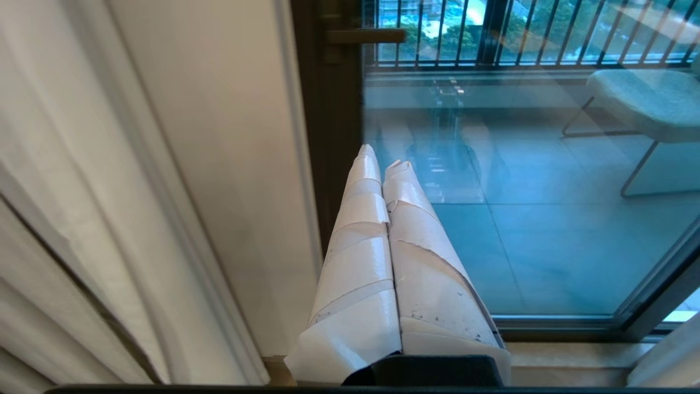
depth reading for the curtain at x=65, y=219: 0.436 m
measured distance pixel x=524, y=345 to the curtain at x=65, y=219: 1.311 m
farther item, pixel x=524, y=345 vs pixel x=582, y=237: Pixel x=524, y=345
pixel x=639, y=80 distance from lens: 0.622 m
camera depth of pixel x=279, y=325: 1.052 m
pixel x=19, y=114 depth (from camera): 0.356 m
distance from pixel x=279, y=325 to pixel x=639, y=80: 1.024 m
